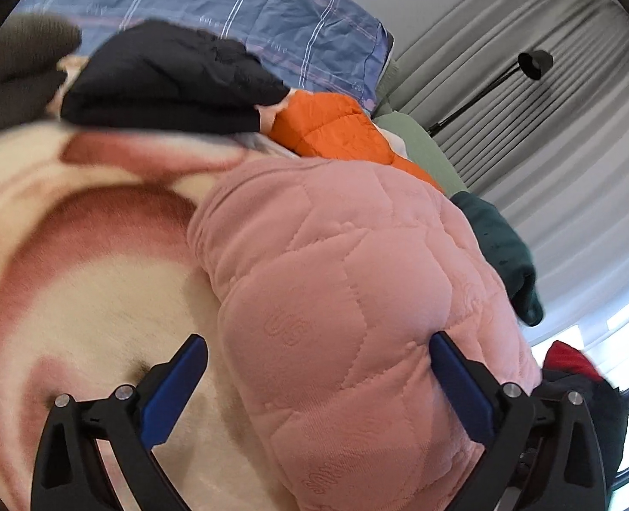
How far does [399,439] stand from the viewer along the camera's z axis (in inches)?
3.02

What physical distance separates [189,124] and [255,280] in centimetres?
20.2

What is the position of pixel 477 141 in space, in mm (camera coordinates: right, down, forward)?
(725, -510, 936)

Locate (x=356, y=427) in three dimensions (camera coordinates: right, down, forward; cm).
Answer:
(1.5, 6.3, 8.2)

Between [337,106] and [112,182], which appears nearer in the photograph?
[112,182]

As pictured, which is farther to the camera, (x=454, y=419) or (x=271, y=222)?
(x=271, y=222)

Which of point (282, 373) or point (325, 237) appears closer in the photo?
point (282, 373)

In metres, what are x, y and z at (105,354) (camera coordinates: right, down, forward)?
(-0.096, 0.045, 0.086)

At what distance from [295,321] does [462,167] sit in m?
1.201

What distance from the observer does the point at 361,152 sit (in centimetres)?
43.7

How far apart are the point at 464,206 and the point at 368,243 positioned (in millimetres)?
496

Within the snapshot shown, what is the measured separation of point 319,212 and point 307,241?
0.68 inches

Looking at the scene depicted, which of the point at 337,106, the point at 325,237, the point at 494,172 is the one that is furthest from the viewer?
the point at 494,172

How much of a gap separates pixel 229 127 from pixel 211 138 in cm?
2.7

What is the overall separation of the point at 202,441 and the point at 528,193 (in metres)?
1.266

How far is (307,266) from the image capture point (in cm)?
10.8

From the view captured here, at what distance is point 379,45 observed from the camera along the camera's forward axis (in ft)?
2.845

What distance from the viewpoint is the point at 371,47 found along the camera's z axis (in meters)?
0.854

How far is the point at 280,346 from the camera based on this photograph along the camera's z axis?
99 mm

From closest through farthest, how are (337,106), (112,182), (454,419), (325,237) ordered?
(454,419)
(325,237)
(112,182)
(337,106)

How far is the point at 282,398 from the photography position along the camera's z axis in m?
0.094

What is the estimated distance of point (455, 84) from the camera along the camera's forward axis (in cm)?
97.9

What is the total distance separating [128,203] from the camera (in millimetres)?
148
